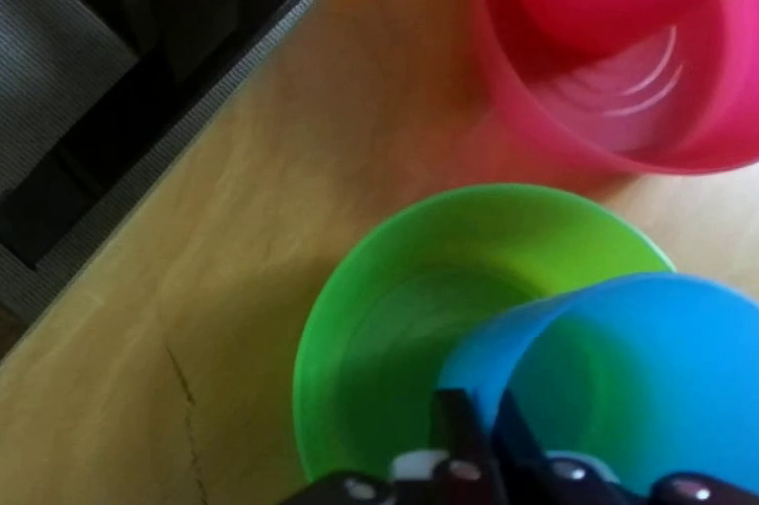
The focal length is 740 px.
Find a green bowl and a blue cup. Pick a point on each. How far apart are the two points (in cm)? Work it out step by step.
Green bowl: pixel (497, 246), depth ≈ 23.3 cm
Blue cup: pixel (655, 372), depth ≈ 20.5 cm
Offset across the image ≈ 5.4 cm
Depth offset = 23.3 - 20.5 = 2.8 cm
Straight-line distance = √(offset across the image² + depth offset²) = √(5.4² + 2.8²) = 6.1 cm
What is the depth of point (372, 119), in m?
0.244
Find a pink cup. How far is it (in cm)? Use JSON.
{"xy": [690, 104], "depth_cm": 25.4}
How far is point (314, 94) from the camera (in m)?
0.242
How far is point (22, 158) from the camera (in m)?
0.970
